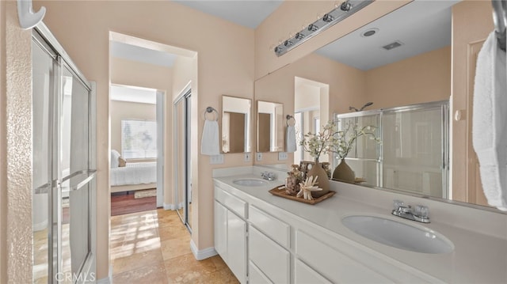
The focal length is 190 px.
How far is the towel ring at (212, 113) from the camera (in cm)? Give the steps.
Endpoints: (203, 114), (218, 114)
Physical size: about 16.9 cm
Size in the image = 218 - 203 = 15 px
Distance = focal length * physical size / size in the image = 190 * 16.9 / 15 = 214.1 cm
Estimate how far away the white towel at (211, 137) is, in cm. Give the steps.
Endpoints: (210, 120), (209, 155)
Physical size: about 38.5 cm
Size in the image = sqrt((210 - 209)^2 + (155 - 120)^2) = 35 px
Distance = focal length * physical size / size in the image = 190 * 38.5 / 35 = 209.0 cm
